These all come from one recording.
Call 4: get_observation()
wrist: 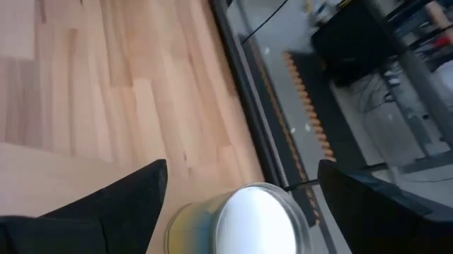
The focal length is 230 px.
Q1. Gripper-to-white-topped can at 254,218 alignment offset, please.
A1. Right 0.8 cm, down 4.6 cm.

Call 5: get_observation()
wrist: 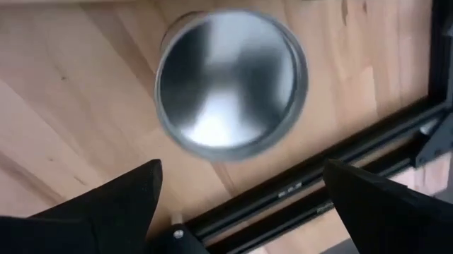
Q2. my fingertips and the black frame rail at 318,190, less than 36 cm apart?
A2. Yep.

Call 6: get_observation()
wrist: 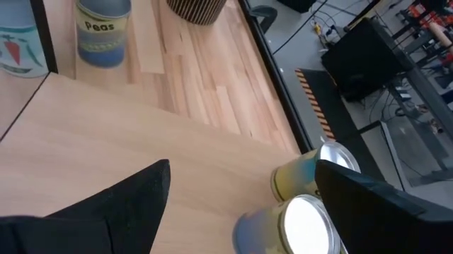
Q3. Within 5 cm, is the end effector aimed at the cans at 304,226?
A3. Nope.

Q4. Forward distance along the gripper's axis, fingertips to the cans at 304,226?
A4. 7.7 cm.

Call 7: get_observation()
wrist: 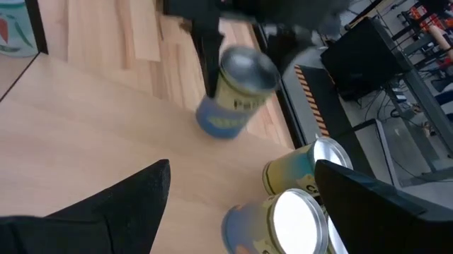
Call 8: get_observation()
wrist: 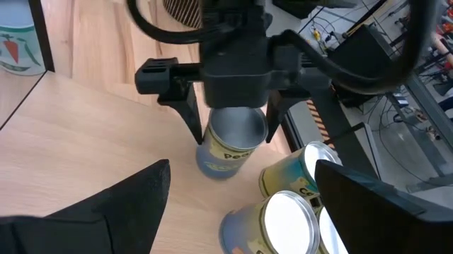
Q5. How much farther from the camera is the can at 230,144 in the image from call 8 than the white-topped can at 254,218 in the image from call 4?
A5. 10.0 cm.

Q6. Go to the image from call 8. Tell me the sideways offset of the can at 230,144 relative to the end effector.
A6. Left 0.5 cm.

